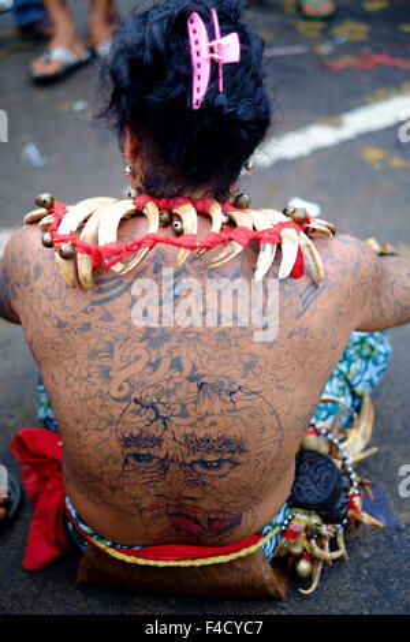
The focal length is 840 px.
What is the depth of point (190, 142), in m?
0.80
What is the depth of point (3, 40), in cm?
216.1
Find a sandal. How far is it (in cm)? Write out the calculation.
Position in the image: (64, 59)
Opposite edges: (32, 77), (89, 51)
Span in the image = sqrt((89 - 32)^2 + (77 - 51)^2) = 63 px
True span ≈ 14.7 cm
Distance from the camera = focal length * true span / span in the image = 840 * 14.7 / 63 = 196.0 cm
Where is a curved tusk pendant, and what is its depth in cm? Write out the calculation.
Position in the image: (73, 227)
Opposite edges: (64, 280), (86, 198)
Span in the image = sqrt((86 - 64)^2 + (280 - 198)^2) = 85 px
True span ≈ 8.3 cm
Distance from the camera = focal length * true span / span in the image = 840 * 8.3 / 85 = 82.0 cm
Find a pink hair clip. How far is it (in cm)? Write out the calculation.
Position in the image: (209, 53)
Opposite edges: (198, 108), (213, 10)
Span in the image = sqrt((213 - 198)^2 + (108 - 10)^2) = 99 px
True span ≈ 9.2 cm
Distance from the camera = focal length * true span / span in the image = 840 * 9.2 / 99 = 78.1 cm
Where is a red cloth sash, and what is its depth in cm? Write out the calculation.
Position in the image: (52, 507)
Opposite edges: (11, 447), (227, 553)
Span in the image = sqrt((227 - 11)^2 + (553 - 447)^2) = 241 px
True span ≈ 29.7 cm
Distance from the camera = focal length * true span / span in the image = 840 * 29.7 / 241 = 103.5 cm
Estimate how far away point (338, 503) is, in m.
0.98
